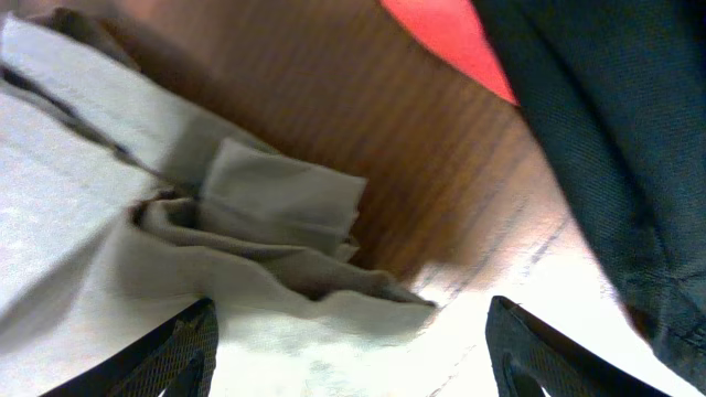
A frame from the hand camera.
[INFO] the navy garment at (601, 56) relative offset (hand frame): Right by 6.2 centimetres, up by 6.6 centimetres, forward by 2.2 centimetres
